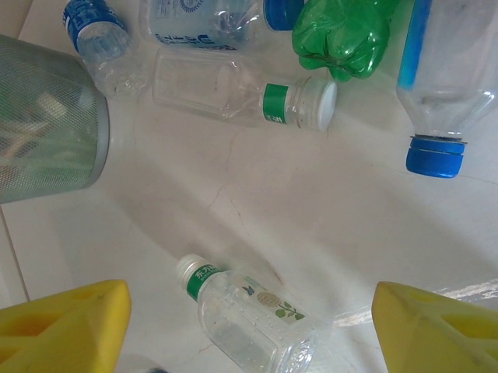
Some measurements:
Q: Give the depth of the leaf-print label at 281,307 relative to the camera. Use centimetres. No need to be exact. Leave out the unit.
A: 25
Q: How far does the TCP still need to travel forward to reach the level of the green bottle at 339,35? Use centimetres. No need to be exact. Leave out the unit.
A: 14
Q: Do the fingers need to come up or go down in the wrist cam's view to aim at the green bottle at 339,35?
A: up
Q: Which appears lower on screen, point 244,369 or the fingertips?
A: point 244,369
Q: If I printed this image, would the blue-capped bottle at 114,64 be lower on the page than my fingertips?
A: no
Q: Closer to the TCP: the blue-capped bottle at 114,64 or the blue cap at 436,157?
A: blue cap
